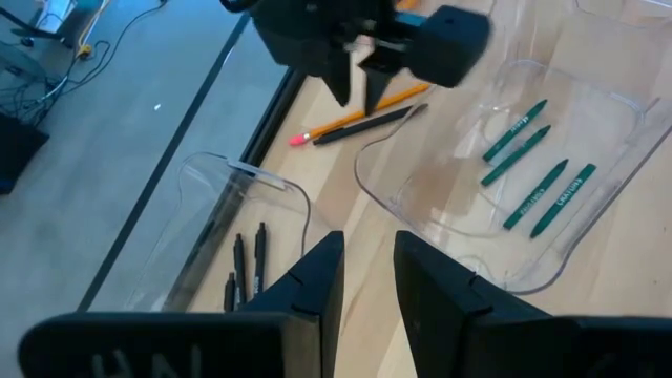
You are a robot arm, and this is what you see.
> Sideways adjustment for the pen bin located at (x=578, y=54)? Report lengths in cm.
Approximately 24.8 cm to the right.
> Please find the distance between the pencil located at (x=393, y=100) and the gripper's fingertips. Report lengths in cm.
34.2 cm from the fingertips.
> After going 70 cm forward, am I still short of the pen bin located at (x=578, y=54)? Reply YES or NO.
NO
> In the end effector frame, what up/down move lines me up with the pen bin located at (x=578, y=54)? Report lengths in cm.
The pen bin located at (x=578, y=54) is 7.3 cm up.
